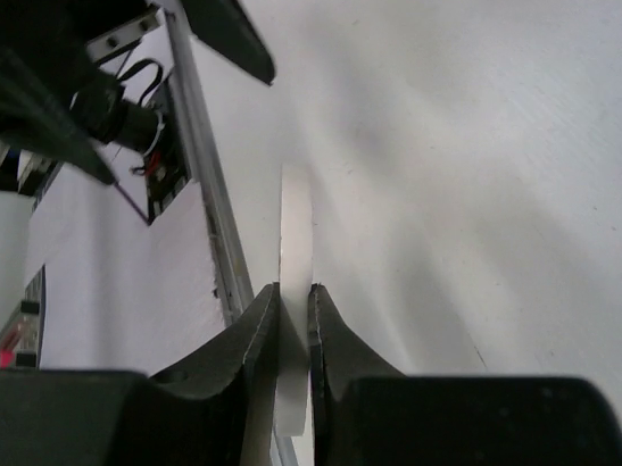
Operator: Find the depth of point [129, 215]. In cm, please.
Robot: Roughly 64.7cm
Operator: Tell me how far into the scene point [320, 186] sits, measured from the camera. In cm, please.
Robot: Roughly 37.1cm
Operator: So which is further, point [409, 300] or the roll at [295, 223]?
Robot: Point [409, 300]
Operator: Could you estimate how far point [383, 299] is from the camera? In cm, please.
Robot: Roughly 29.7cm
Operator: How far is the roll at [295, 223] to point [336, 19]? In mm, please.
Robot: Roughly 337mm
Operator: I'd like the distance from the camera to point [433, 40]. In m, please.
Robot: Roughly 0.327m
